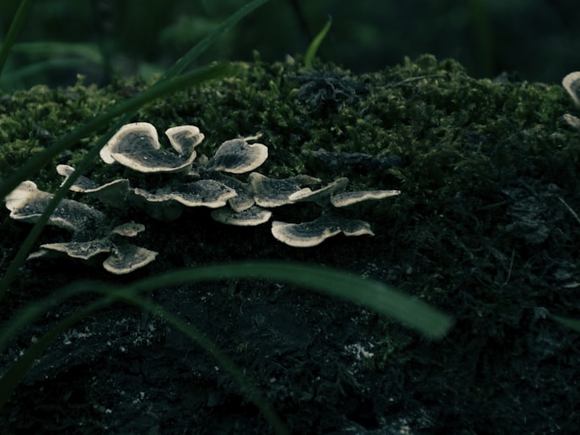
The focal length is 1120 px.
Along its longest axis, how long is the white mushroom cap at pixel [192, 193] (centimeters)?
3.4 cm
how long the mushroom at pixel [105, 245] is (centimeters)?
4.0 cm
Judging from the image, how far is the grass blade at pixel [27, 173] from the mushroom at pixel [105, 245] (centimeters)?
7.0 cm
